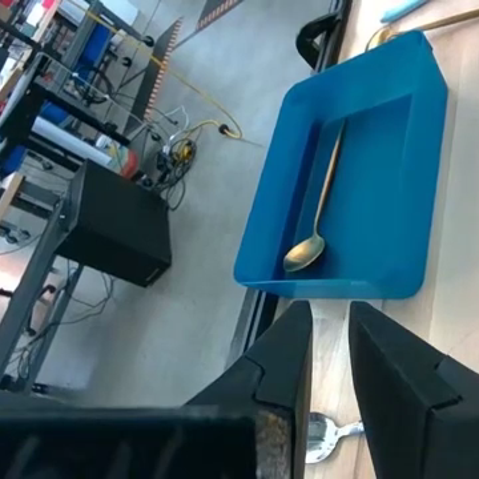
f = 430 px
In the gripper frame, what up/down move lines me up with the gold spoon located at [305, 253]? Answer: down by 11 centimeters
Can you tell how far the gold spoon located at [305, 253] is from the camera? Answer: 44 centimeters
